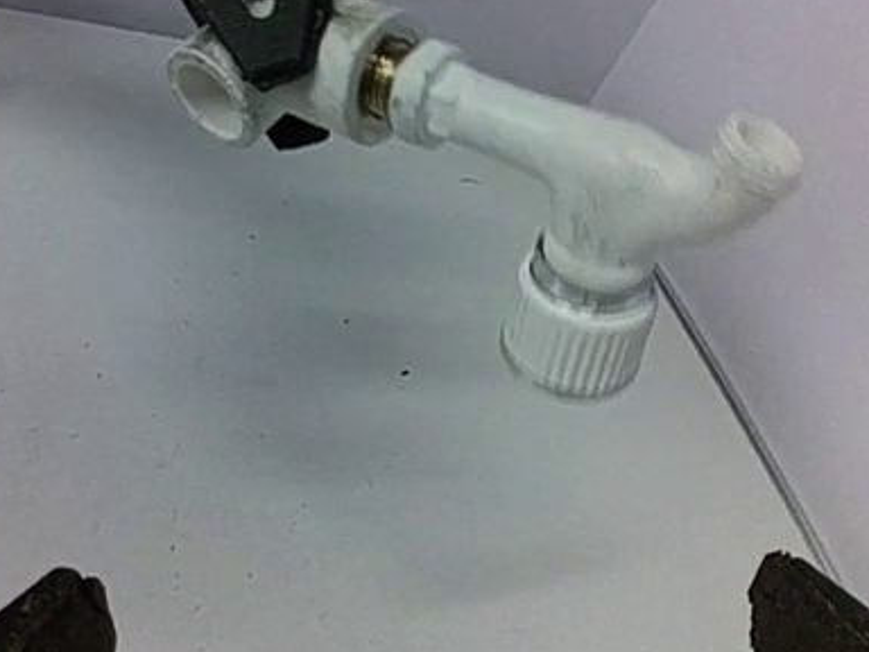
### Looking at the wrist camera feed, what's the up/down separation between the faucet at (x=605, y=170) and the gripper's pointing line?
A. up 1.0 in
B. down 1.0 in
A.

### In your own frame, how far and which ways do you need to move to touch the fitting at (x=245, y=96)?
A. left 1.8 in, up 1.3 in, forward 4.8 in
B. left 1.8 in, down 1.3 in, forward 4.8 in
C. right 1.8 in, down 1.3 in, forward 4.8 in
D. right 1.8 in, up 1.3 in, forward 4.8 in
A.

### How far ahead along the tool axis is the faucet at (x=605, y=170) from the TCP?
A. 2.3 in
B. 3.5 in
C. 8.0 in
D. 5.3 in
B.

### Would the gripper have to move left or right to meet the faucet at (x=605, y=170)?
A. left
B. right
B.

